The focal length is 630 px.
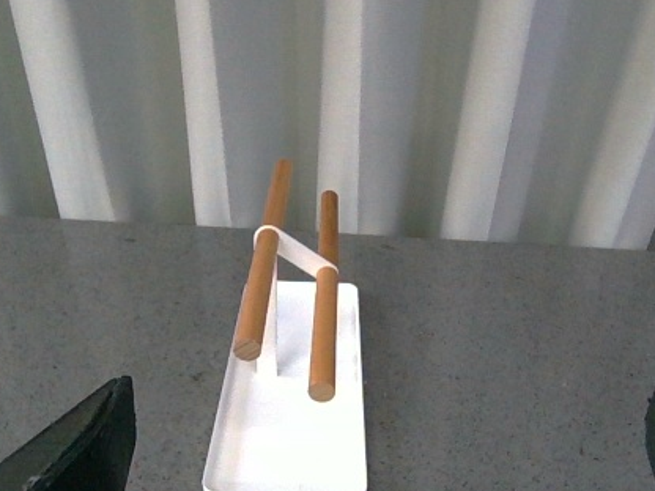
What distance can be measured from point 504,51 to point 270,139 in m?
0.257

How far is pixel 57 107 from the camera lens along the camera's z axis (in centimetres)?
65.2

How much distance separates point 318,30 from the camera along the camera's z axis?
62.1 centimetres

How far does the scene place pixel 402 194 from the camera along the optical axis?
0.721 meters

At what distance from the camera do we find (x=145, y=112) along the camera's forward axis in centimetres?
69.7

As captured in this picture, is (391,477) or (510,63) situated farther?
(510,63)

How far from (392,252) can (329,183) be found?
0.104 meters

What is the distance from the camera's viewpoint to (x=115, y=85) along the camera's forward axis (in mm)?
668

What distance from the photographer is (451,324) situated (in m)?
0.572

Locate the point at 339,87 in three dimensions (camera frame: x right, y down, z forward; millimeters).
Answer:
(12, -157, 635)

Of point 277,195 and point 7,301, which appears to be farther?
point 7,301

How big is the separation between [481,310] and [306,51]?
31.1cm

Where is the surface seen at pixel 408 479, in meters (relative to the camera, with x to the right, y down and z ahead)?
(0.055, 0.157, 0.416)

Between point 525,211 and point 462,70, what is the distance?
0.622 feet

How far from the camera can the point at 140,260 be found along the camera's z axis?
2.145 ft

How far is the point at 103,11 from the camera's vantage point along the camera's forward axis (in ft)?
2.058

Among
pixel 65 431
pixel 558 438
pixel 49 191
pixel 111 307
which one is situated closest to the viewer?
pixel 65 431

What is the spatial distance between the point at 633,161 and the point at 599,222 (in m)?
0.084

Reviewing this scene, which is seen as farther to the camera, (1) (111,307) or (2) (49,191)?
(2) (49,191)

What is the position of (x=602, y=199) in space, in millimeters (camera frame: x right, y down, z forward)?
(307, -52, 703)

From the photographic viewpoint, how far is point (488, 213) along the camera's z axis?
70.1cm

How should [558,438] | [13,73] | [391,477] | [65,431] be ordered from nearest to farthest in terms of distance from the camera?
[65,431] < [391,477] < [558,438] < [13,73]

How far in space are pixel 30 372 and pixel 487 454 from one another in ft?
1.176
